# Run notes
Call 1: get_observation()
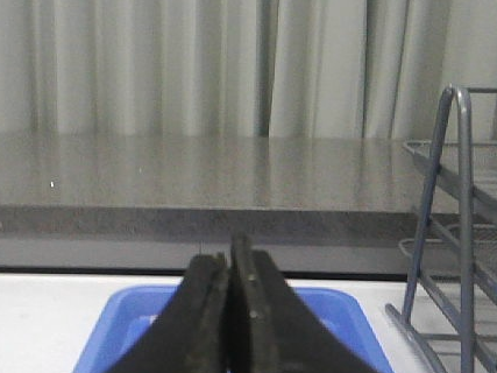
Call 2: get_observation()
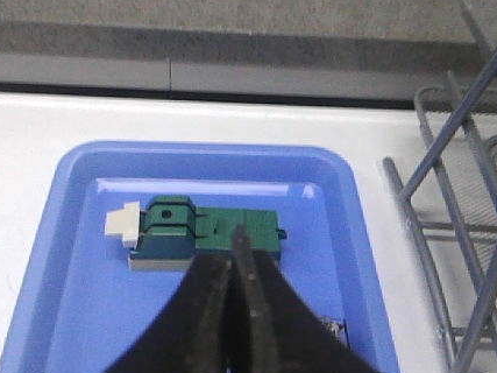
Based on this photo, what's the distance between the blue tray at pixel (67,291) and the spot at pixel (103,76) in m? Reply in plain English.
Between the blue tray at pixel (67,291) and the spot at pixel (103,76), the distance is 0.25 m.
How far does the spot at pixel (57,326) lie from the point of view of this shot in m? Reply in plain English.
Measured from the camera, the spot at pixel (57,326) is 0.42 m away.
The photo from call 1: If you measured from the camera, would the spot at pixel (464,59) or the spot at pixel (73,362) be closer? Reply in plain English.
Comparing how far the spot at pixel (464,59) and the spot at pixel (73,362) are from the camera, the nearer is the spot at pixel (73,362).
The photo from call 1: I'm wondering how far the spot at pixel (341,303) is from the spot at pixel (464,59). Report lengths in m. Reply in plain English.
Taking depth into account, the spot at pixel (464,59) and the spot at pixel (341,303) are 0.91 m apart.
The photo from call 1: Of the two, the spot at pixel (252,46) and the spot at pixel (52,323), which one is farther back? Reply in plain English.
For the spot at pixel (252,46) versus the spot at pixel (52,323), the deeper object is the spot at pixel (252,46).
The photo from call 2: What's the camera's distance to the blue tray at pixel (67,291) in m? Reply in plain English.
By my estimate, the blue tray at pixel (67,291) is 0.44 m from the camera.
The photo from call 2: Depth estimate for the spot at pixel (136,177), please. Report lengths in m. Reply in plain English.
The spot at pixel (136,177) is at a depth of 0.52 m.
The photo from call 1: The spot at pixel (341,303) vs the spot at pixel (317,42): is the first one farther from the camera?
nope
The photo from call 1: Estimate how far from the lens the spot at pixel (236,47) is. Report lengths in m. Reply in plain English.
The spot at pixel (236,47) sits 1.31 m from the camera.
